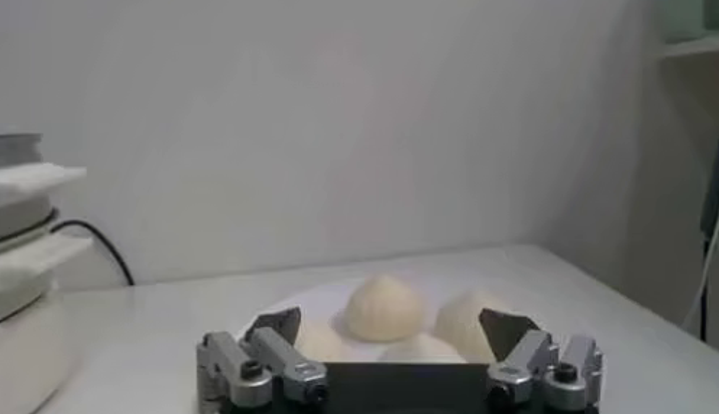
[INFO] which nearer the buns at pixel (382, 309) or the surface at (109, 102): The buns at pixel (382, 309)
[INFO] the surface at (130, 268) depth value: 25.7 inches
[INFO] the surface at (638, 162) compared to the surface at (184, 70), nearer: The surface at (184, 70)
[INFO] the surface at (465, 216) distance from viewpoint: 27.7 inches
[INFO] the surface at (138, 197) depth: 24.9 inches
[INFO] the surface at (304, 48) z-depth: 24.2 inches
[INFO] the buns at pixel (382, 309) ↔ the surface at (638, 162) distance: 20.6 inches
[INFO] the surface at (465, 216)–the surface at (138, 197) distance: 18.0 inches
